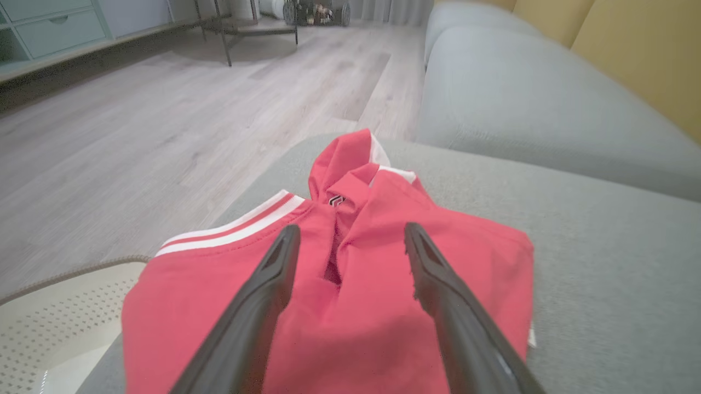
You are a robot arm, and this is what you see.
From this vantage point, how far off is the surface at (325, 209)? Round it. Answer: Roughly 17 centimeters.
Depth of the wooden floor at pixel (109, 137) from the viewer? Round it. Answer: About 100 centimeters.
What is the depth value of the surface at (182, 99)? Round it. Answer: 126 centimeters, roughly.
